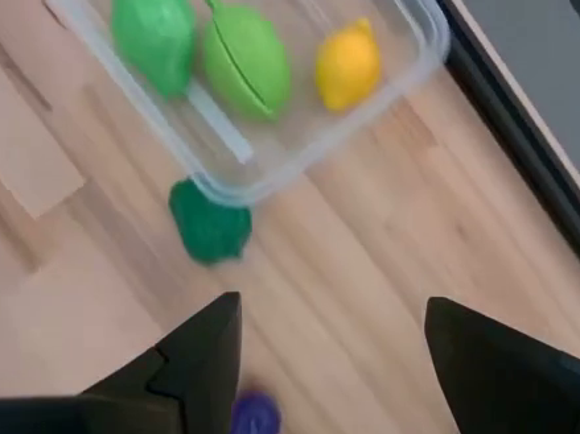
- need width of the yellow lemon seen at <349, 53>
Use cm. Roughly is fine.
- 4 centimeters
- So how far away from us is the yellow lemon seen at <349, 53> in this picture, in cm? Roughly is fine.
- 27 centimeters
